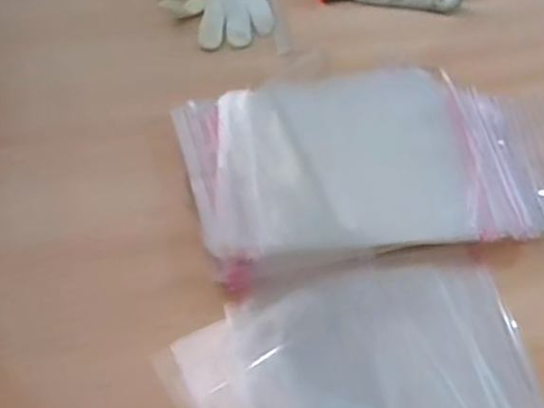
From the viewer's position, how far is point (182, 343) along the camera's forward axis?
528 mm

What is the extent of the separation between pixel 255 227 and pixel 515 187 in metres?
0.240

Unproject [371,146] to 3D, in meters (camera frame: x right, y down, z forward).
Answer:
(0.099, -0.058, 0.666)

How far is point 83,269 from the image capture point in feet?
2.062

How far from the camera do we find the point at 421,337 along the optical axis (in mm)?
526

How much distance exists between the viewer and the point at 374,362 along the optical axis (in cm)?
51.5

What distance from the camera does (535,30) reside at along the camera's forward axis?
2.545ft

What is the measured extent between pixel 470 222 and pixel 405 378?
150mm

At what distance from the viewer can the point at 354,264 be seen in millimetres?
560

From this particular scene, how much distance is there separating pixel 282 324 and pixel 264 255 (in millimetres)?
60

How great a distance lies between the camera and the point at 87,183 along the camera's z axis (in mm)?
660

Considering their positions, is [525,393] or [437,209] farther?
[437,209]

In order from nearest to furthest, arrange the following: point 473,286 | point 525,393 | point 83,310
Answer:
point 525,393 → point 473,286 → point 83,310

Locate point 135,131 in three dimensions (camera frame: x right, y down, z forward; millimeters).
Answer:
(-138, -74, 685)

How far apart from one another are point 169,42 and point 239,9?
96 millimetres

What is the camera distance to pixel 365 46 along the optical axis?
752mm

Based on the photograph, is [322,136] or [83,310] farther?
[322,136]

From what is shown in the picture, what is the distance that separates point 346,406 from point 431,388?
66 millimetres

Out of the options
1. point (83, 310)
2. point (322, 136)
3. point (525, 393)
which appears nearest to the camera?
point (525, 393)

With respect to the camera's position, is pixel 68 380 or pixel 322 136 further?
pixel 322 136

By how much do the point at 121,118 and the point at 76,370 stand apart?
25.5 cm

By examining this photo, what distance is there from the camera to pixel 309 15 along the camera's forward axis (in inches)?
31.12

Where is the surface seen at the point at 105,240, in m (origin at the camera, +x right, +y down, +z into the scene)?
(-0.158, 0.035, 0.643)
